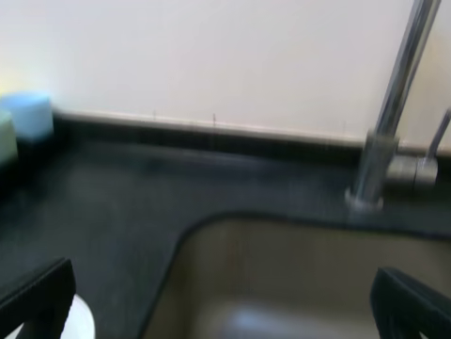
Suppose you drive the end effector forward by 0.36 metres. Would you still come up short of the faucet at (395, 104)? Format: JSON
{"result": false}

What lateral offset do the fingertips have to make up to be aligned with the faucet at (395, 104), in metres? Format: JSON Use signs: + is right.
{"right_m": 0.181}

